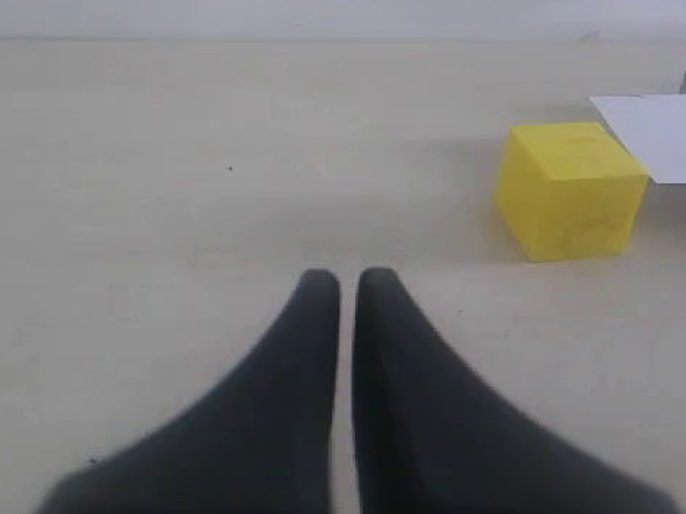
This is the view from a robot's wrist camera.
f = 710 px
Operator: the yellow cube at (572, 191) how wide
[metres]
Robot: 0.089 metres wide.
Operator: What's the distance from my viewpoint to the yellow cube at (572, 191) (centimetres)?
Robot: About 38.9 centimetres from the camera.
